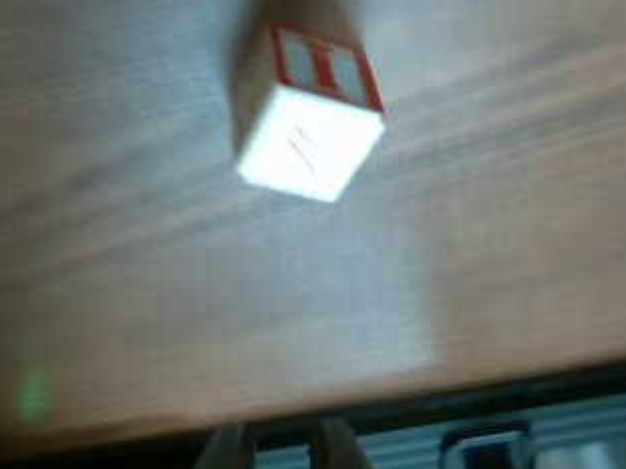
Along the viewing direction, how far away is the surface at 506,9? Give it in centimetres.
17.6 cm.
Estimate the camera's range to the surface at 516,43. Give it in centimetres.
18.4 cm.
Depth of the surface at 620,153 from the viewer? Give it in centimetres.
22.4 cm.
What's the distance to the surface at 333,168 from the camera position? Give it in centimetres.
17.1 cm.
